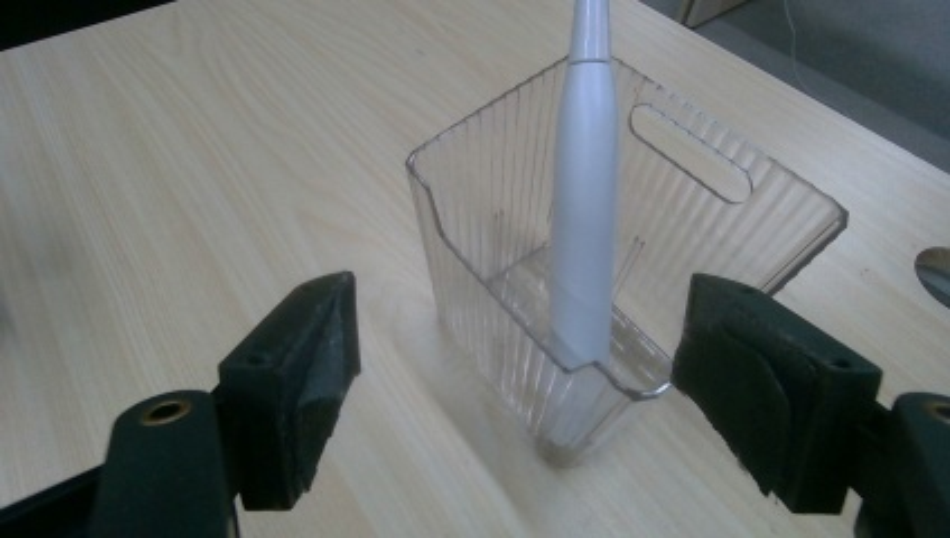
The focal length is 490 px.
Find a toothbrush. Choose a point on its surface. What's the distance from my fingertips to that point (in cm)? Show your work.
Where the fingertips would meet: pixel (512, 297), depth ≈ 11.2 cm
Toothbrush: pixel (585, 162), depth ≈ 17.6 cm
Ahead = object depth − fingertip depth = 17.6 − 11.2 = 6.4 cm
Right of the fingertips ≈ 3.1 cm
Down from the fingertips ≈ -4.5 cm
Straight-line distance = √(ahead² + right² + down²) = √(6.4² + 3.1² + (-4.5)²) = 8.4 cm
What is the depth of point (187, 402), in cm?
6.4
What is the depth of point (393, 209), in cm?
28.9
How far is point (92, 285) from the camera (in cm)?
25.6
